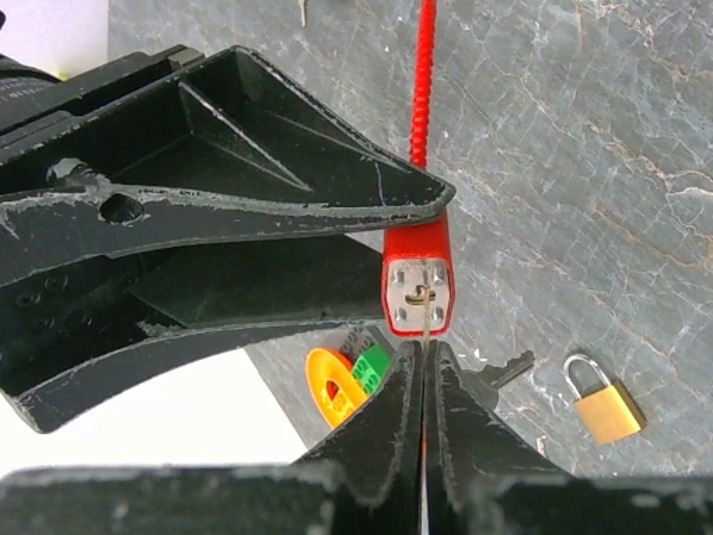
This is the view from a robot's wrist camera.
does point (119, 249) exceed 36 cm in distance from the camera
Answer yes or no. No
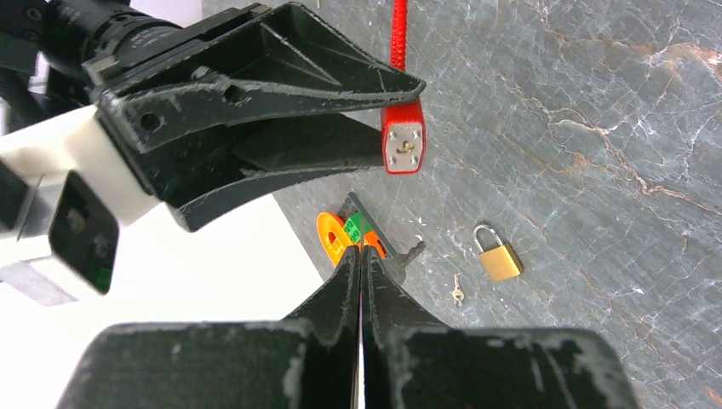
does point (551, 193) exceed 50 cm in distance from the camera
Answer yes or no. No
